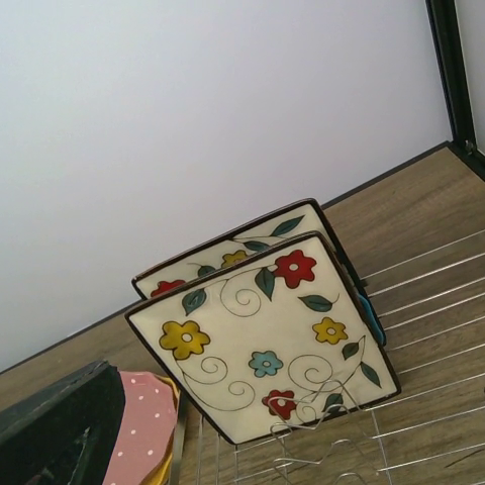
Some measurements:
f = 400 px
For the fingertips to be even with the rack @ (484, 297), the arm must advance 33.2 cm.
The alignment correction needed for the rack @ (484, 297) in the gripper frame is 22.0 cm right and 18.9 cm down.
